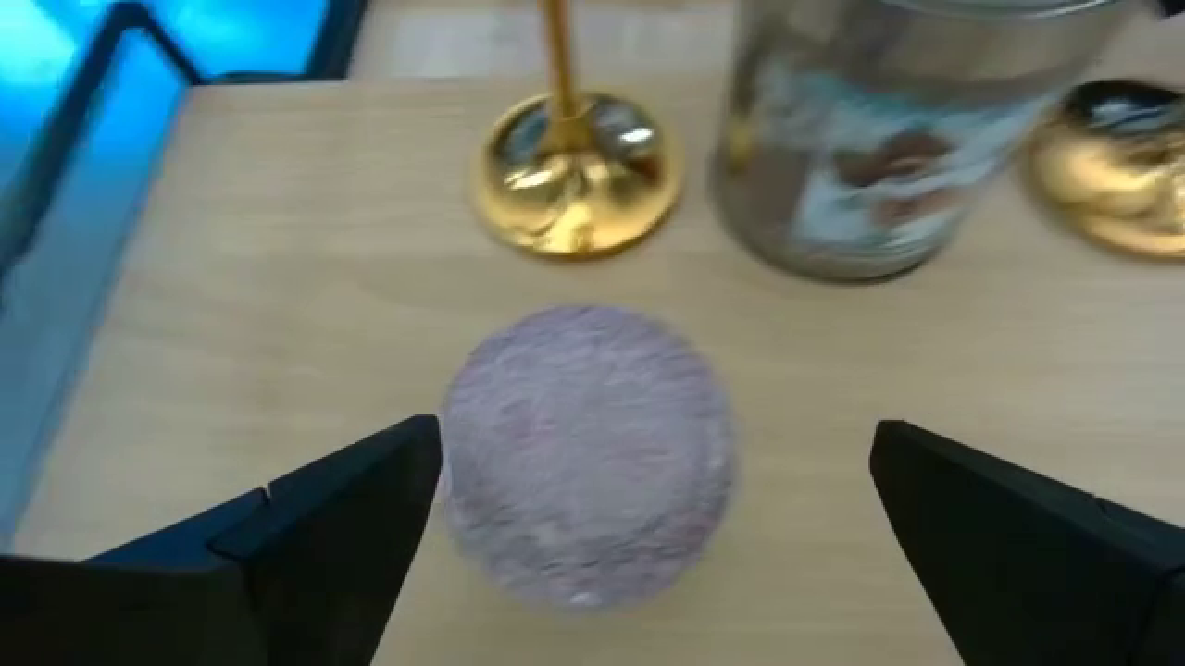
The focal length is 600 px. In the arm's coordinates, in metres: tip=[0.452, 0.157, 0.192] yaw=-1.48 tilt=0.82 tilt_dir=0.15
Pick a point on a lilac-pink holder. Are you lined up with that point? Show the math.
Lilac-pink holder: at (584, 454)
Going straight down, the gripper lands at: (653, 453)
Offset right in the image ≈ -0.014 m
Offset up in the image ≈ 0.000 m
Image right, in the arm's axes = (cos(yaw), sin(yaw)) = (cos(-1.48), sin(-1.48)) = (0.091, -0.996)
Image up, in the arm's axes = (-sin(yaw), cos(yaw)) = (0.996, 0.091)
Move = offset right × image right + offset up × image up = -0.014 × (0.091, -0.996) + 0.000 × (0.996, 0.091) = (-0.001, 0.014) m
New position = tip + move = (0.452, 0.157) + (-0.001, 0.014) = (0.451, 0.171) m
Distance to move = √((-0.001)² + 0.014²) = 0.014 m
Lined up (within 0.02 m)? 0.014 < 0.02, so yes
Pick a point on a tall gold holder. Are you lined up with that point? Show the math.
Tall gold holder: at (573, 167)
Going straight down, the gripper lands at: (653, 453)
Offset right in the image ≈ -0.019 m
Offset up in the image ≈ 0.095 m
Image right, in the arm's axes = (cos(yaw), sin(yaw)) = (cos(-1.48), sin(-1.48)) = (0.091, -0.996)
Image up, in the arm's axes = (-sin(yaw), cos(yaw)) = (0.996, 0.091)
Move = offset right × image right + offset up × image up = -0.019 × (0.091, -0.996) + 0.095 × (0.996, 0.091) = (0.093, 0.028) m
New position = tip + move = (0.452, 0.157) + (0.093, 0.028) = (0.545, 0.185) m
Distance to move = √(0.093² + 0.028²) = 0.097 m
Lined up (within 0.02 m)? 0.097 ≥ 0.02, so no
